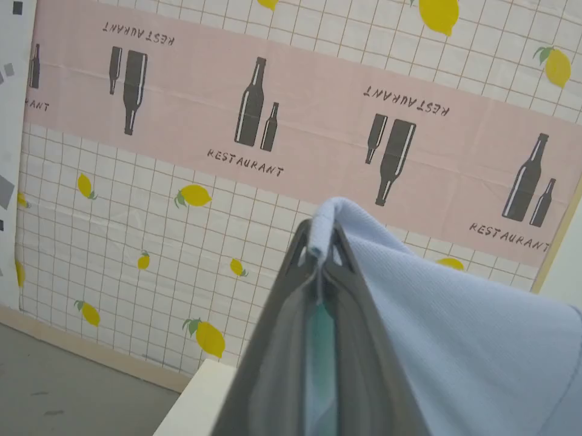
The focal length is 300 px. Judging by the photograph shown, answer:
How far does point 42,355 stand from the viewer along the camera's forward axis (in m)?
0.859

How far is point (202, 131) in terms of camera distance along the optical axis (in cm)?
66.5

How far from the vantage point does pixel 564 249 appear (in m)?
0.744

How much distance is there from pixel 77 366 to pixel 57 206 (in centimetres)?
45.3

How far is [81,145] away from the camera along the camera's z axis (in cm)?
72.0

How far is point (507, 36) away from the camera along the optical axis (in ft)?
1.708

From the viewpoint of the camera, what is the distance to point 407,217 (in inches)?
25.09

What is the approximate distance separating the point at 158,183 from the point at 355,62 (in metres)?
0.516

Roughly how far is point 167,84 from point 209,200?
10.58 inches

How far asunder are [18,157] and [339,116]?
803 mm

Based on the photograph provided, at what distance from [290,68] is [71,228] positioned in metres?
0.674

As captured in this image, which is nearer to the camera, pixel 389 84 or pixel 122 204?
pixel 389 84

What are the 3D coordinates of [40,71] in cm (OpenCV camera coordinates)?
(-58.8, -34.5, 69.0)

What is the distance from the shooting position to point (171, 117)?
0.667 meters

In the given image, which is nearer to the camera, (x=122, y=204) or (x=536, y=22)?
(x=536, y=22)

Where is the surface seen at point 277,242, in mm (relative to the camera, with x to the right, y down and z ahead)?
(-29, 56, 697)

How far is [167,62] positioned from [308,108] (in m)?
0.324

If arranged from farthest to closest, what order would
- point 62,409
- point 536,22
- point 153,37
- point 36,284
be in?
point 36,284 → point 62,409 → point 153,37 → point 536,22

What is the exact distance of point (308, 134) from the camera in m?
0.629

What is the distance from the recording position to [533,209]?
1.932 ft

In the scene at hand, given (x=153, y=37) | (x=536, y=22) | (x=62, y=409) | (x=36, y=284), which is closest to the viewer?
(x=536, y=22)

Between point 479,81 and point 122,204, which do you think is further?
point 122,204

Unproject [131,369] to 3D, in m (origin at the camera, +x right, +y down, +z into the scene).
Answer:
(-0.446, 0.425, 0.855)
